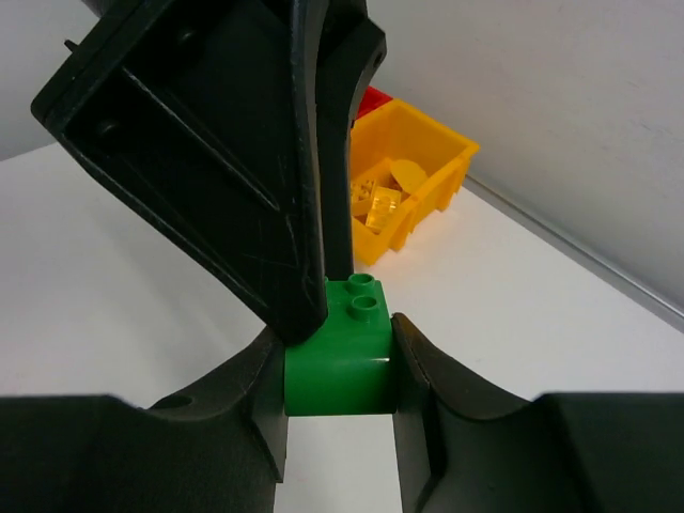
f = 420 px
What is the depth value of the yellow bin? Answer: 50.9 cm
Hey, how wide's the blocky green lego? Answer: 2.6 cm
Please determine how far apart the yellow bin at (x=395, y=133) and the blocky green lego at (x=338, y=374) are. Answer: 43.7 cm
The blocky green lego — depth? Answer: 11.8 cm
